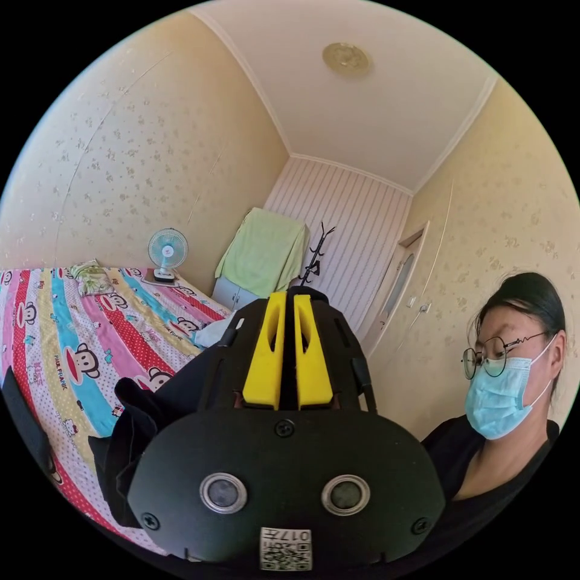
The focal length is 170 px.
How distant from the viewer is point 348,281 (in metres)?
2.279

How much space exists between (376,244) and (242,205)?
6.326 ft

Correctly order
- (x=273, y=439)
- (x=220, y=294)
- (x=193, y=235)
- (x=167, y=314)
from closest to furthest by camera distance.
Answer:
1. (x=273, y=439)
2. (x=167, y=314)
3. (x=193, y=235)
4. (x=220, y=294)

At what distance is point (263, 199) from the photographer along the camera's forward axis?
2364mm

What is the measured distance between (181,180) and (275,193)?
152.5 cm

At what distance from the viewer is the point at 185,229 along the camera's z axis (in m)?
1.503

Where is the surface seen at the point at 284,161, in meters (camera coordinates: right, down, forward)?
(-0.151, -2.236, 2.262)

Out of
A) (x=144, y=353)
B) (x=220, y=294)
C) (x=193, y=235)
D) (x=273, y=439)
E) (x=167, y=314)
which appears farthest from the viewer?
(x=220, y=294)

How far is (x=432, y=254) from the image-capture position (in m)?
1.106

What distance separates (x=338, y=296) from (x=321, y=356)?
2323 mm

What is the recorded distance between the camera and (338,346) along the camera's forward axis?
8.3cm

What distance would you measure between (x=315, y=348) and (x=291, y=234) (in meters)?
2.188

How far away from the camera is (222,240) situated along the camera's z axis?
2.073m

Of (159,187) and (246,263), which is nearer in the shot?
(159,187)

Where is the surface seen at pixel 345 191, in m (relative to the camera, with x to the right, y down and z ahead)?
(0.770, -1.551, 2.153)

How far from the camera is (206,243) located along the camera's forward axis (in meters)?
1.855

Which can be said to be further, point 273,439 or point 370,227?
point 370,227

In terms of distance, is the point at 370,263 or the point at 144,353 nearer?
the point at 144,353

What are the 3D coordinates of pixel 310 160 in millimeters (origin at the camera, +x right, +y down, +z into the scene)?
(272, -2225, 2230)

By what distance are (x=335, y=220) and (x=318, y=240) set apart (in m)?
0.377

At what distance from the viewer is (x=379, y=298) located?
2.205m

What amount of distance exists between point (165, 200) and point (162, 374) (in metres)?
1.490

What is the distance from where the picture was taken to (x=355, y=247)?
2211mm
